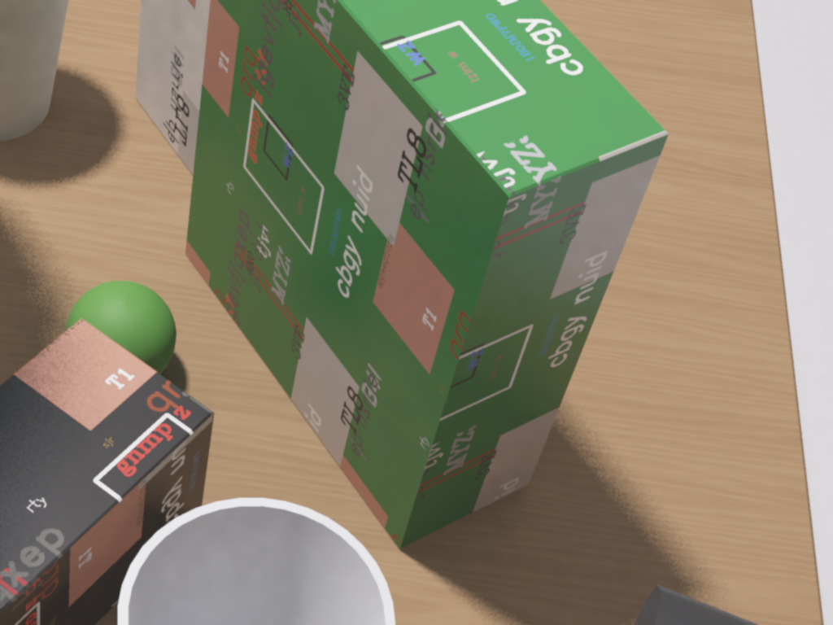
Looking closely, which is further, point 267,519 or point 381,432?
point 381,432

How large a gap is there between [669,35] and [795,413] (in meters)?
0.24

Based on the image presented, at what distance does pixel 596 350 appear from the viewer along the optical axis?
721 mm

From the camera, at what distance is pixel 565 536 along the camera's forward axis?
0.66 meters

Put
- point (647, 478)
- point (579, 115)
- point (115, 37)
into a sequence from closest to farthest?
point (579, 115)
point (647, 478)
point (115, 37)

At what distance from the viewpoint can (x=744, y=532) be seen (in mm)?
673

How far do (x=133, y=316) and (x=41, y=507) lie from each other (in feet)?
0.37

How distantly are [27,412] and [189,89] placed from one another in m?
0.20

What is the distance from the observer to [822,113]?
1.88 meters

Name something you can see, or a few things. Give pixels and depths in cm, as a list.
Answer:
- box [415,228]: 54.3 cm

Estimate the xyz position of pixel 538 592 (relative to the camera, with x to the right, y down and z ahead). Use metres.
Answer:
(0.047, 0.107, 0.639)

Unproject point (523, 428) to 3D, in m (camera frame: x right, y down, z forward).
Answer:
(0.040, 0.043, 0.624)

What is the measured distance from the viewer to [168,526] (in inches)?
20.79

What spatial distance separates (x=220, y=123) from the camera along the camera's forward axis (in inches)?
25.13

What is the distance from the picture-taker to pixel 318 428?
663 mm

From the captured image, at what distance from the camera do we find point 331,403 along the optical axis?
2.115 ft

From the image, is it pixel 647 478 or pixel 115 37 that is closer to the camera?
pixel 647 478

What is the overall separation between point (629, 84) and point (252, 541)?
376 mm
